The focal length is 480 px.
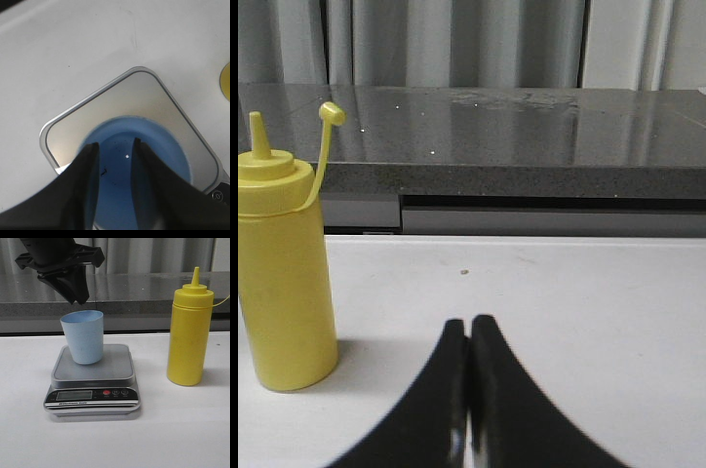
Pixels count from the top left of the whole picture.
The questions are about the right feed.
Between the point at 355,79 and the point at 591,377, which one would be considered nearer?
the point at 591,377

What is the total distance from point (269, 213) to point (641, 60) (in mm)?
1051

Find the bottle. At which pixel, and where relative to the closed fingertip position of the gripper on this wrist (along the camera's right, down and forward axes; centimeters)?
(278,283), offset (-13.2, 0.4, 20.6)

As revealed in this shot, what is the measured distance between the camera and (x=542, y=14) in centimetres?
111.1

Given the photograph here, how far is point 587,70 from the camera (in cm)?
114.8

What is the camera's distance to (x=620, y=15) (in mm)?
1094

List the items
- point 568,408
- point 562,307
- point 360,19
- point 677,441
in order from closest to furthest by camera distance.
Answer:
point 677,441 < point 568,408 < point 562,307 < point 360,19

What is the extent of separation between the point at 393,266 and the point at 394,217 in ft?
0.32

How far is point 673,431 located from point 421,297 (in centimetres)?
25.0

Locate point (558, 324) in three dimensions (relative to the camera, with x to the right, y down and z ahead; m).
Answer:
(0.080, 0.084, 0.447)

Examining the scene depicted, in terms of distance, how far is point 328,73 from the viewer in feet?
3.75

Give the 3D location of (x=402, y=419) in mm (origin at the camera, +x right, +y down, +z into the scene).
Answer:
(-10, 28, 73)

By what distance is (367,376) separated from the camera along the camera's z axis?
0.38m

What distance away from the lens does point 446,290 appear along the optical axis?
0.50 metres

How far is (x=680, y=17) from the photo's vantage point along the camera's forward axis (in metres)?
1.10

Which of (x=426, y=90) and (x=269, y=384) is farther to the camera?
(x=426, y=90)

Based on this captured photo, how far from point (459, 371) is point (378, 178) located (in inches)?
20.16

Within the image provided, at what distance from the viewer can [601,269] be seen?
53.9cm
